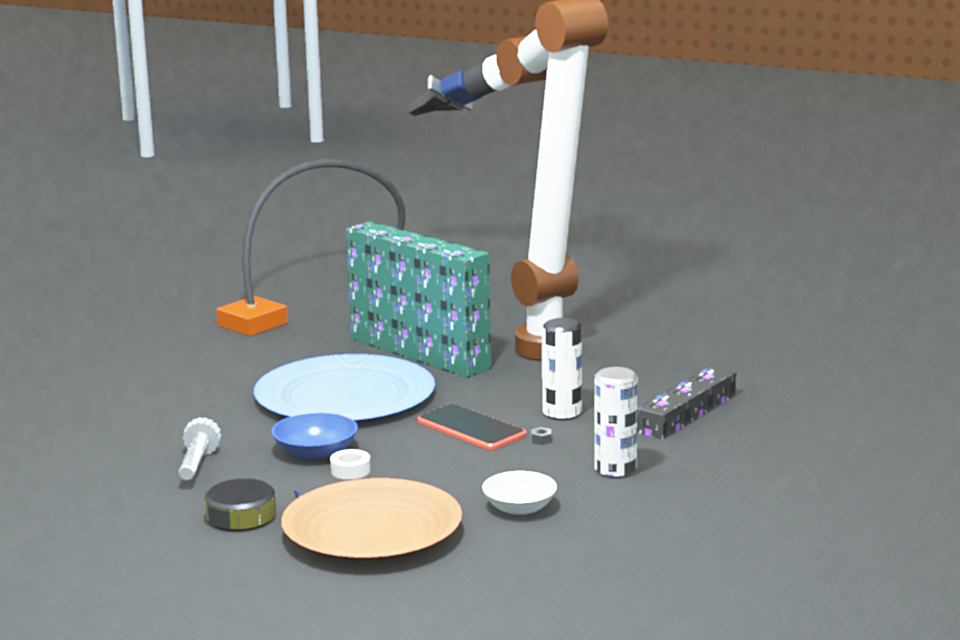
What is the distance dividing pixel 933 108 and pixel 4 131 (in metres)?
2.188

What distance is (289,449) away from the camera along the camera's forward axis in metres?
2.309

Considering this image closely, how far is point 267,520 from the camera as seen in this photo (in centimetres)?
214.6

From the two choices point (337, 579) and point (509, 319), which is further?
point (509, 319)

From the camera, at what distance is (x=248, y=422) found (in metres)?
2.456

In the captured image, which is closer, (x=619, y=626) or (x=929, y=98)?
(x=619, y=626)

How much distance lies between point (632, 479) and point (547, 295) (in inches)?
17.96

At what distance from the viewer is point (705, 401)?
2447 millimetres

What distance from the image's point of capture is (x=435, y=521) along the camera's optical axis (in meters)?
2.129

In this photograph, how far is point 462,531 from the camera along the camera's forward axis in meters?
2.124

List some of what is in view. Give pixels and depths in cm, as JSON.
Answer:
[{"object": "can", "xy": [561, 368], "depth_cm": 241.3}, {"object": "plate", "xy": [345, 386], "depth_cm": 256.7}]

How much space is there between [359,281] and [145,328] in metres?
0.376

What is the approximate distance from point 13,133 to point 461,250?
1.909 m

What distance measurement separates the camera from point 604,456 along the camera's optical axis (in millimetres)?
2251

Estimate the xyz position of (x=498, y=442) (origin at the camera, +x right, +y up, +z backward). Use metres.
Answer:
(0.025, -0.162, -2.354)

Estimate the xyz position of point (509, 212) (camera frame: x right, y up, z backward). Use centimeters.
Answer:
(5.7, 20.7, -342.8)

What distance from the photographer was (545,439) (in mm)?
2363

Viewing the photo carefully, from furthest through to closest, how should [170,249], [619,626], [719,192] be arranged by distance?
1. [719,192]
2. [170,249]
3. [619,626]
